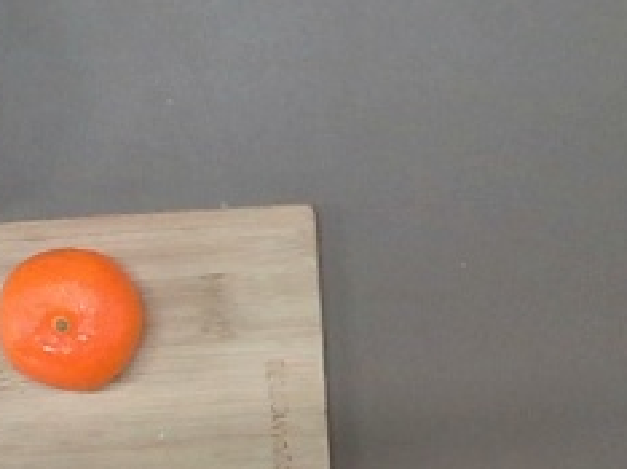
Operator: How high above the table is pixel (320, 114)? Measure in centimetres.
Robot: 0.0cm
